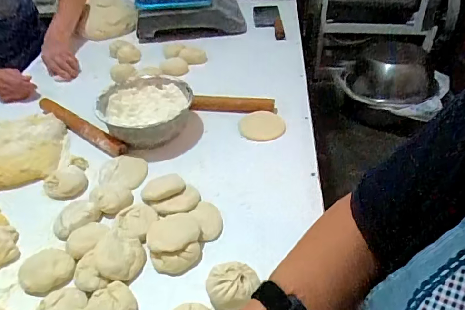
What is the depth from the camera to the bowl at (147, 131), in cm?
85.1
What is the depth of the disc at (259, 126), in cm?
86.9
